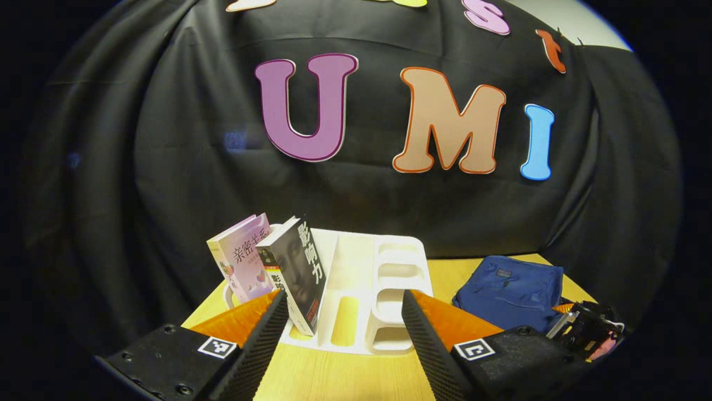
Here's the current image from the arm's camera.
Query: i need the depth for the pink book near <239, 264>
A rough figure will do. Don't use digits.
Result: Thirty-four centimetres
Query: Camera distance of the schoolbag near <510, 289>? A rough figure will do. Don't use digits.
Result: Forty centimetres
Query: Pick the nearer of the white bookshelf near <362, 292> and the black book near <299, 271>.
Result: The black book
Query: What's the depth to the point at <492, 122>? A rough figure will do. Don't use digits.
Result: Fifty centimetres
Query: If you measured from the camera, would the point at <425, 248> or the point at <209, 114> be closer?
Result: The point at <209, 114>
